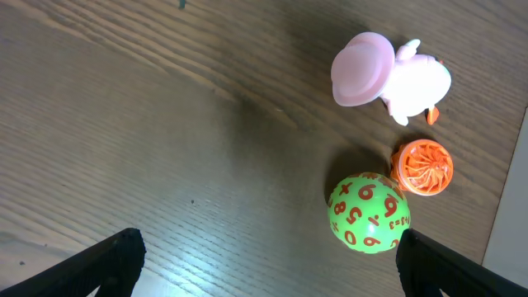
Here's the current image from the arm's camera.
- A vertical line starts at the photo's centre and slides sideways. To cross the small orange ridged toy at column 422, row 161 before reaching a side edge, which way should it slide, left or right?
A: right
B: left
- A
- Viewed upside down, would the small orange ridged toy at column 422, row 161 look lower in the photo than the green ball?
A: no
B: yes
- B
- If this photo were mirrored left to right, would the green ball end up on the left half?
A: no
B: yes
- B
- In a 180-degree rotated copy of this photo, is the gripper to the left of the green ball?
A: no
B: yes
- A
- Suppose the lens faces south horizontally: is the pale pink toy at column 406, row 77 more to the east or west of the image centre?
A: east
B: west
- B
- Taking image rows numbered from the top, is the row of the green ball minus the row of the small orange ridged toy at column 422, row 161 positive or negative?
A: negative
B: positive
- B
